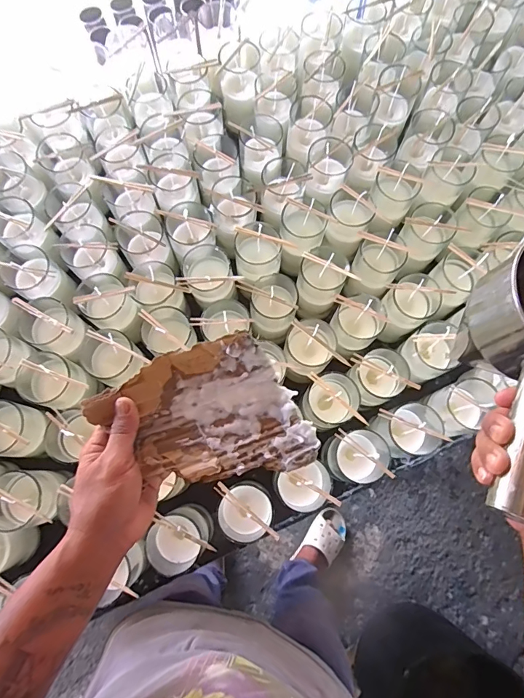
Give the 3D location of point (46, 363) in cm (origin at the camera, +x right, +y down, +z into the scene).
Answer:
(-28.7, 2.0, 54.6)

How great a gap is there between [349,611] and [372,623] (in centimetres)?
7.5

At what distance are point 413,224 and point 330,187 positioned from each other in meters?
0.143

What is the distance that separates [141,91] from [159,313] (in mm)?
380

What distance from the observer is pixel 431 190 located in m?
0.629

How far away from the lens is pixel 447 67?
69.7 centimetres

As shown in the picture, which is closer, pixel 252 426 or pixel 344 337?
pixel 252 426

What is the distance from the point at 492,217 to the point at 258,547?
3.398 feet

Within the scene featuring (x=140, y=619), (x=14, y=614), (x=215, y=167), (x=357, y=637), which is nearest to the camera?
(x=14, y=614)

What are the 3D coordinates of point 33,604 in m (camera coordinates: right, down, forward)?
(-0.170, 0.190, 0.305)

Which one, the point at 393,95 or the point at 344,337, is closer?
the point at 344,337

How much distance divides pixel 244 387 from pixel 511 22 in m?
0.836

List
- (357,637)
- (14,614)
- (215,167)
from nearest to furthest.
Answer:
(14,614) → (215,167) → (357,637)

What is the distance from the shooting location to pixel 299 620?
0.674m

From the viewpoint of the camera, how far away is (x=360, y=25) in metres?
0.714

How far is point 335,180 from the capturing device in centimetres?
64.3

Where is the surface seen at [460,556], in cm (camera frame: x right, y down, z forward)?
(58.0, 60.8, 120.0)

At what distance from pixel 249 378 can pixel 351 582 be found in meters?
1.063

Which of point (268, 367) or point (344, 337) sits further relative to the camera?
point (344, 337)

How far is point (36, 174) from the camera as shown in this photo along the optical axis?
62.1 centimetres

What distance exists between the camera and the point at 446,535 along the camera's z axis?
1218 millimetres

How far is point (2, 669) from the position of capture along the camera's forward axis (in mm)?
290

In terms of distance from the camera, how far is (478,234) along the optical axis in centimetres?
61.4
